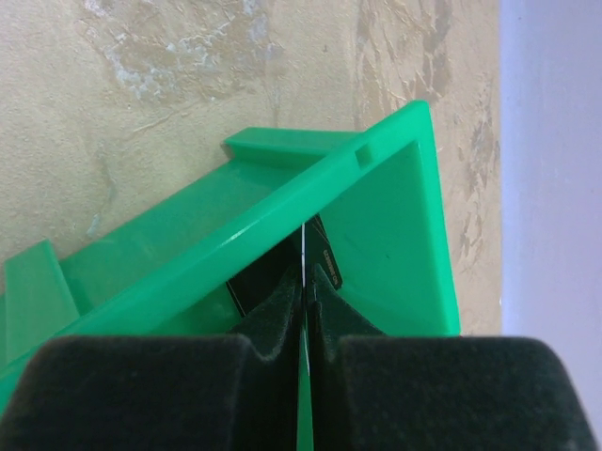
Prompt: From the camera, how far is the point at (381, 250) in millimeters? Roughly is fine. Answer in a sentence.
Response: From where the picture was taken, the point at (381, 250) is about 175 mm away.

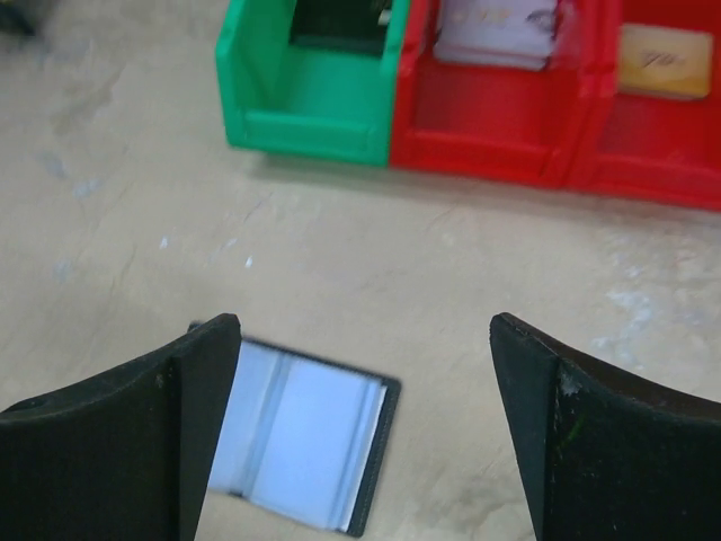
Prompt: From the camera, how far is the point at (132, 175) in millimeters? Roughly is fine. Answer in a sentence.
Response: From where the picture was taken, the point at (132, 175) is about 360 mm away.

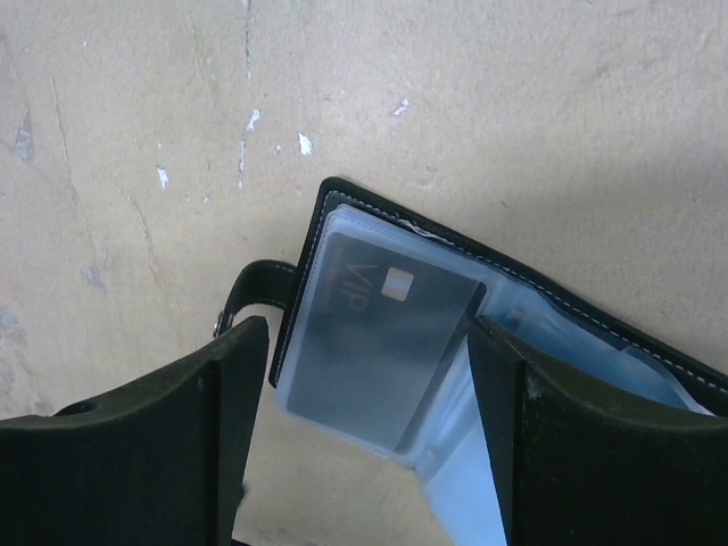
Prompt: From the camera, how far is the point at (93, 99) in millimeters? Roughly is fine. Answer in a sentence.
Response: From where the picture was taken, the point at (93, 99) is about 183 mm away.

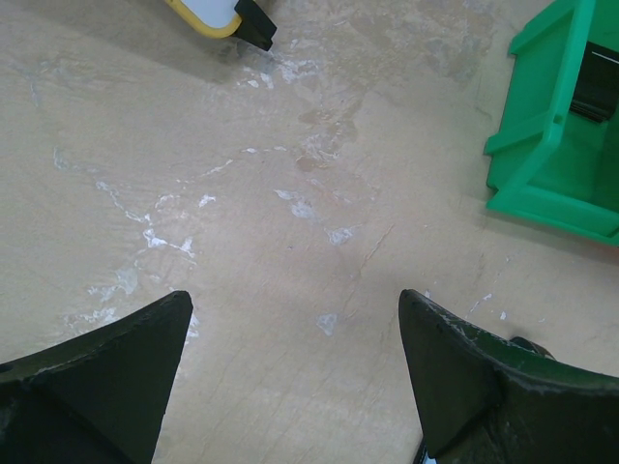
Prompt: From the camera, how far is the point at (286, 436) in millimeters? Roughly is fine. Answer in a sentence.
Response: From where the picture was taken, the point at (286, 436) is about 292 mm away.

